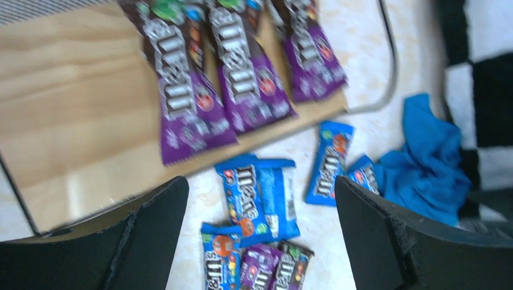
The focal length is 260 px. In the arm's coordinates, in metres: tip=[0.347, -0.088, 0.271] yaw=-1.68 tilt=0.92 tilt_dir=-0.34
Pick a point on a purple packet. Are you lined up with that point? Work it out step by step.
Purple packet: at (255, 99)
Going straight down, the gripper lands at: (232, 168)
Error right in the image ≈ 0.016 m
Error up in the image ≈ 0.060 m
Image right, in the arm's axes = (cos(yaw), sin(yaw)) = (cos(-1.68), sin(-1.68)) = (-0.109, -0.994)
Image up, in the arm's axes = (-sin(yaw), cos(yaw)) = (0.994, -0.109)
Move = error right × image right + error up × image up = 0.016 × (-0.109, -0.994) + 0.060 × (0.994, -0.109) = (0.058, -0.022) m
Target = tip + move = (0.347, -0.088) + (0.058, -0.022) = (0.405, -0.110) m
Distance to move = √(0.058² + (-0.022)²) = 0.062 m
Lined up (within 0.02 m)? 0.062 ≥ 0.02, so no
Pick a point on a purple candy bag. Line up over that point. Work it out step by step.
Purple candy bag: at (168, 20)
Going straight down, the gripper lands at: (232, 168)
Error right in the image ≈ -0.054 m
Error up in the image ≈ 0.111 m
Image right, in the arm's axes = (cos(yaw), sin(yaw)) = (cos(-1.68), sin(-1.68)) = (-0.109, -0.994)
Image up, in the arm's axes = (-sin(yaw), cos(yaw)) = (0.994, -0.109)
Move = error right × image right + error up × image up = -0.054 × (-0.109, -0.994) + 0.111 × (0.994, -0.109) = (0.116, 0.042) m
Target = tip + move = (0.347, -0.088) + (0.116, 0.042) = (0.463, -0.046) m
Distance to move = √(0.116² + 0.042²) = 0.123 m
Lined up already (within 0.02 m)? 0.123 ≥ 0.02, so no
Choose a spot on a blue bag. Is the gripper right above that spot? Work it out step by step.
Blue bag: at (336, 132)
Going straight down, the gripper lands at: (232, 168)
Error right in the image ≈ 0.199 m
Error up in the image ≈ 0.046 m
Image right, in the arm's axes = (cos(yaw), sin(yaw)) = (cos(-1.68), sin(-1.68)) = (-0.109, -0.994)
Image up, in the arm's axes = (-sin(yaw), cos(yaw)) = (0.994, -0.109)
Move = error right × image right + error up × image up = 0.199 × (-0.109, -0.994) + 0.046 × (0.994, -0.109) = (0.024, -0.203) m
Target = tip + move = (0.347, -0.088) + (0.024, -0.203) = (0.371, -0.291) m
Distance to move = √(0.024² + (-0.203)²) = 0.204 m
Lined up (within 0.02 m)? 0.204 ≥ 0.02, so no
